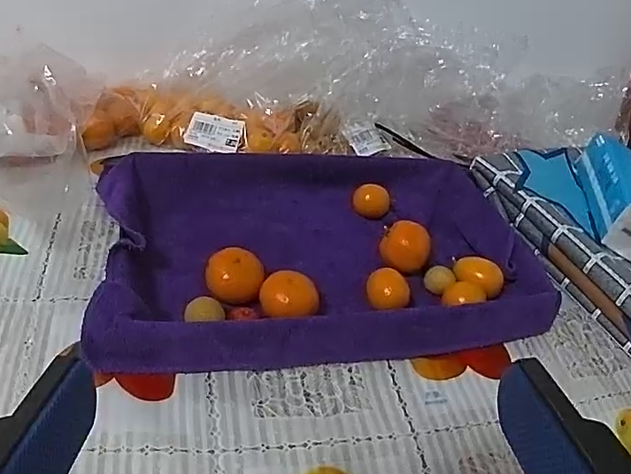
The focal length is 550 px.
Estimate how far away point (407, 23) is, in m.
0.618
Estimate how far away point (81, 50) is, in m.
0.576
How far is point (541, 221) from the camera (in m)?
0.469
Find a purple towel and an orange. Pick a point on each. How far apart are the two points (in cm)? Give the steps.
Purple towel: pixel (180, 208), depth ≈ 46.7 cm
Orange: pixel (234, 272), depth ≈ 37.3 cm
Gap across the image ≈ 7.3 cm
Depth gap = 46.7 - 37.3 = 9.4 cm
Straight-line distance = √(gap across the image² + depth gap²) = √(7.3² + 9.4²) = 11.9 cm
